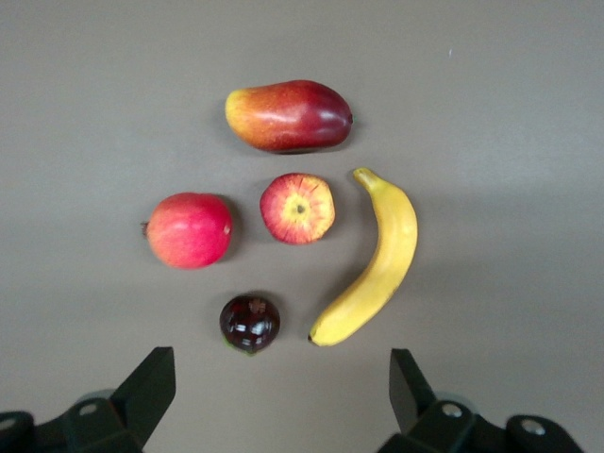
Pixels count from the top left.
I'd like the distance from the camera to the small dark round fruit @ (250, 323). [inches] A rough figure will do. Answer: About 14 in from the camera.
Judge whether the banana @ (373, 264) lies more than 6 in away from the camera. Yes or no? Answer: yes
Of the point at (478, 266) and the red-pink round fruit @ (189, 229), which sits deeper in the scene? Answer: The point at (478, 266) is further.
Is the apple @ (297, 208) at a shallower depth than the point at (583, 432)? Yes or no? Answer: yes
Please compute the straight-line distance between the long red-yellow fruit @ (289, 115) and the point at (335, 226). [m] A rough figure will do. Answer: Around 0.13 m.
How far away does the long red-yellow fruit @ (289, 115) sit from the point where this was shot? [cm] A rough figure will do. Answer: Depth: 33 cm.
